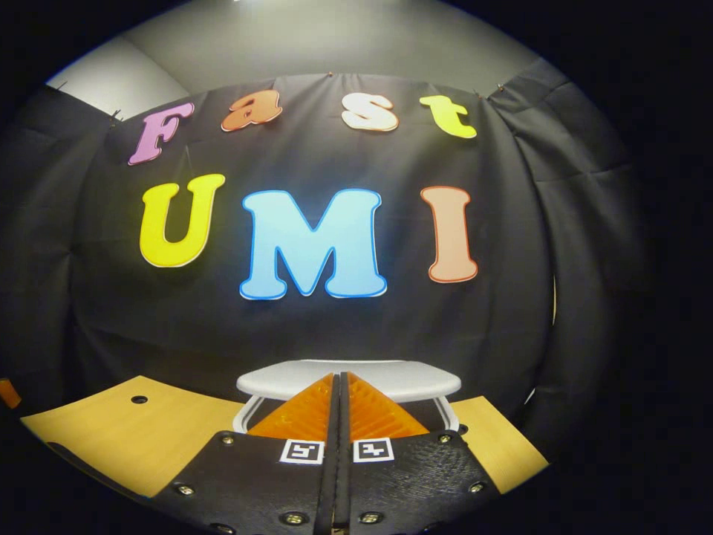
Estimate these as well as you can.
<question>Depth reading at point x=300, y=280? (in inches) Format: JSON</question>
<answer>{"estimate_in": 21.1}</answer>
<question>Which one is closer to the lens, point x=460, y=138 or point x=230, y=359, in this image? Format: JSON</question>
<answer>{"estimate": "point x=230, y=359"}</answer>
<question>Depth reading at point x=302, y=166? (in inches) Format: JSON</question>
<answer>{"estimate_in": 22.0}</answer>
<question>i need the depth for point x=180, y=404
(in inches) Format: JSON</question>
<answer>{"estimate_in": 15.4}</answer>
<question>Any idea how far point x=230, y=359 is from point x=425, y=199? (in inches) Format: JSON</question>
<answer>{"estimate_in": 27.6}</answer>
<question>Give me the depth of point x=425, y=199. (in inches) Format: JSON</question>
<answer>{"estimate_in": 23.2}</answer>
